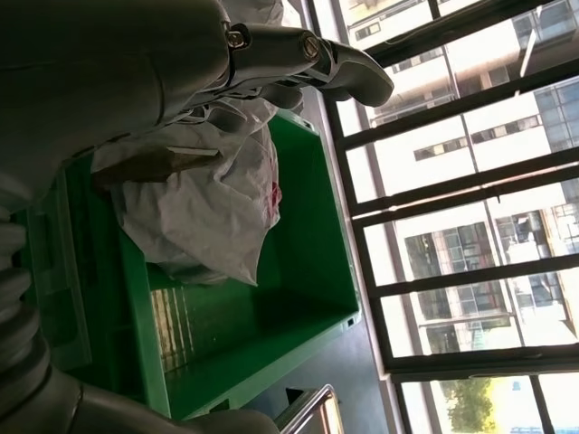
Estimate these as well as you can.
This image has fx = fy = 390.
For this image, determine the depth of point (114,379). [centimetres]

Approximately 23.3cm.

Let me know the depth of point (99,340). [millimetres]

Approximately 237mm.

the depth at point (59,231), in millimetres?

Approximately 243mm.

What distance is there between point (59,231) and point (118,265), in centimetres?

Approximately 4.5cm.

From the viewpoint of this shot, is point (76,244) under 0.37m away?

Yes.

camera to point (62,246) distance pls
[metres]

Approximately 0.243m.

